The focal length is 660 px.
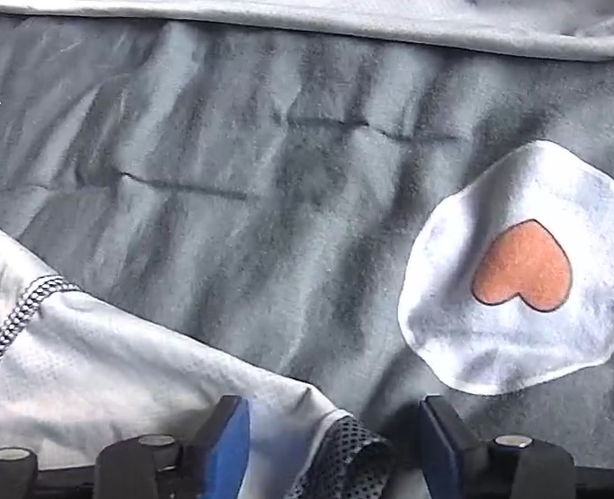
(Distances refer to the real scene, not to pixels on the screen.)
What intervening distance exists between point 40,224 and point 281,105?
0.096m

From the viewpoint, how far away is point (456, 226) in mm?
179

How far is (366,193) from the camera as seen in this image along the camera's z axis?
19.3 centimetres

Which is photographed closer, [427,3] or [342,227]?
[342,227]

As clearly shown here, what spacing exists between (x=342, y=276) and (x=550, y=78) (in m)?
0.087

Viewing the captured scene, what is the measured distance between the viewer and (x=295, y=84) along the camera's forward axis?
8.53 inches

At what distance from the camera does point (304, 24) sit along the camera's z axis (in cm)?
22.1

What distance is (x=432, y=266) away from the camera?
0.176 m

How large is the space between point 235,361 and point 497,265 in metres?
0.071

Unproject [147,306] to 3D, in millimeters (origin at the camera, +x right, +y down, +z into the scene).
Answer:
(-47, 17, 196)

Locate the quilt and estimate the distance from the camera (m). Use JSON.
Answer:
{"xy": [251, 151], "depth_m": 0.212}

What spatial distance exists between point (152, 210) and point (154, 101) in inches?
1.78

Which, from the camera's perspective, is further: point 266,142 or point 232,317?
point 266,142

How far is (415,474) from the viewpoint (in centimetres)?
13.2

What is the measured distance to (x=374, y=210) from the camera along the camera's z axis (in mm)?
189

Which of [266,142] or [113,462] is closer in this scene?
[113,462]

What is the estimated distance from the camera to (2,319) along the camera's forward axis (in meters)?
0.194

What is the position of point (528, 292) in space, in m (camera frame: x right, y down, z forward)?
(0.056, 0.011, 0.163)
